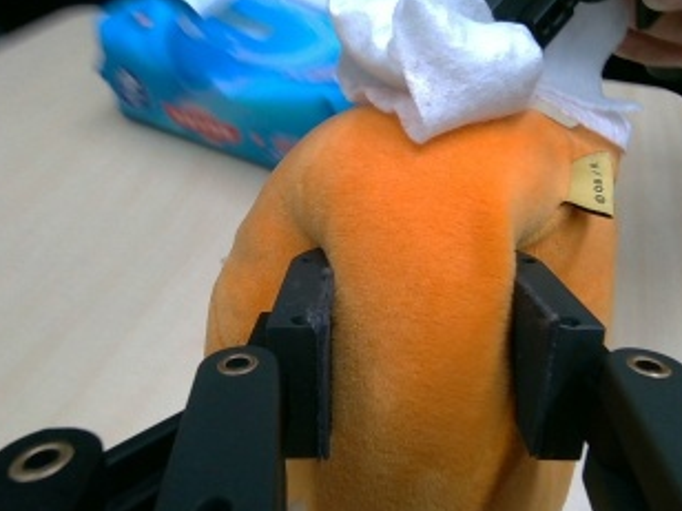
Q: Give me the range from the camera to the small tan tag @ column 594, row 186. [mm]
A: 115 mm
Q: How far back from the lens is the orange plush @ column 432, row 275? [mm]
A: 86 mm
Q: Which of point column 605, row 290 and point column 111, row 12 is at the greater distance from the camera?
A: Point column 111, row 12
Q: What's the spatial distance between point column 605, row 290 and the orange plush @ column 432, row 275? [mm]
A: 64 mm
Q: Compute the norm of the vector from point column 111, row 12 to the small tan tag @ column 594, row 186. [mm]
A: 336 mm
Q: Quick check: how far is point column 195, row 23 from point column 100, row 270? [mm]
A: 163 mm
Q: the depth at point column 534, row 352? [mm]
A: 77 mm
